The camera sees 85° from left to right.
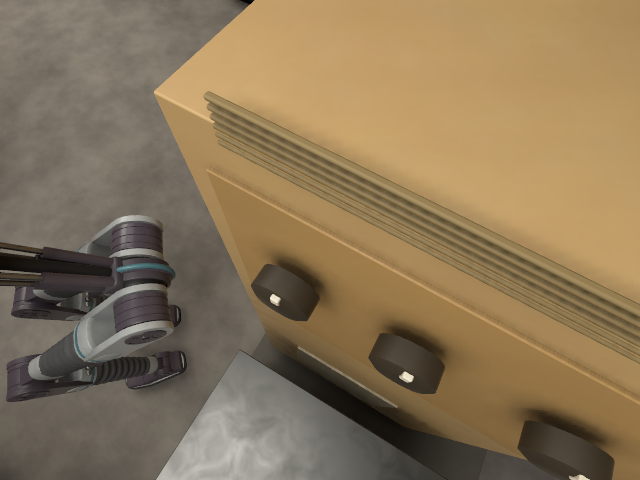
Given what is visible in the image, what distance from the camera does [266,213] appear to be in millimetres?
291

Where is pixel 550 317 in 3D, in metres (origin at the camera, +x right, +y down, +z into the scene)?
(0.136, 0.046, 0.205)

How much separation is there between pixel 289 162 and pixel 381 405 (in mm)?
994

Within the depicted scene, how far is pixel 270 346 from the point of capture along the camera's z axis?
1377mm

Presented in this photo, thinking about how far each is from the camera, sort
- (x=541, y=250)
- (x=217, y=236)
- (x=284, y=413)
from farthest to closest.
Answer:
(x=217, y=236) > (x=284, y=413) > (x=541, y=250)

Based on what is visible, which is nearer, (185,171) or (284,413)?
(284,413)

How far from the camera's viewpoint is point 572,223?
8.31 inches

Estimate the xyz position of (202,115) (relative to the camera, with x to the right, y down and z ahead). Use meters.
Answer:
(-0.077, -0.082, 0.228)

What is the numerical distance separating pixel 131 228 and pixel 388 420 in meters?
1.102

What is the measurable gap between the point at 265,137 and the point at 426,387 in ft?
0.845

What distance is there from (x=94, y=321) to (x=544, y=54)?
0.894 meters

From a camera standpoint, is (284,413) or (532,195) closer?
(532,195)

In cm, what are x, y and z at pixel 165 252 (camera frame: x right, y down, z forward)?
(-68.3, 5.5, 153.4)

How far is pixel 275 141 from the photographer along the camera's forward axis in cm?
20.4

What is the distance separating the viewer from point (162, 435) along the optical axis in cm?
124.7

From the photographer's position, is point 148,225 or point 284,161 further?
point 148,225

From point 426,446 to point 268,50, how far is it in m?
1.414

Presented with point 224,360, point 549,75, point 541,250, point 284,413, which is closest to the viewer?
point 541,250

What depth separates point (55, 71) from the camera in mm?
1934

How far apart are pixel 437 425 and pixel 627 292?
2.453ft

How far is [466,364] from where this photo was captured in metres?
0.341

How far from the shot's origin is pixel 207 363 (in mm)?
1356

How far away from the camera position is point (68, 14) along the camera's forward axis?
213.2 centimetres
